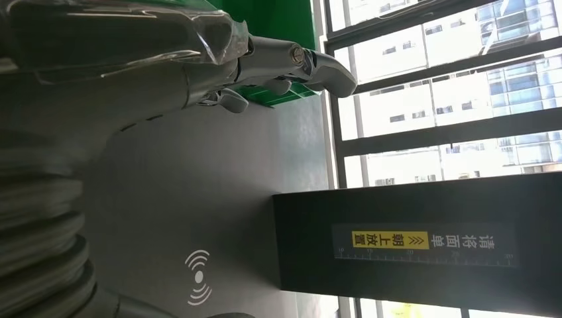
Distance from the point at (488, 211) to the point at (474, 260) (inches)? 2.0 inches.
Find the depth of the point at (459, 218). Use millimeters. 286 millimeters.
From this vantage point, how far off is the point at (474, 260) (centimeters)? 27.8 centimeters.
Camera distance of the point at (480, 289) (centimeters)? 27.5 centimeters.
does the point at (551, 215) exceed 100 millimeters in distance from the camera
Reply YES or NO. YES.
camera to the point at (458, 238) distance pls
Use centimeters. 28.6 centimeters.
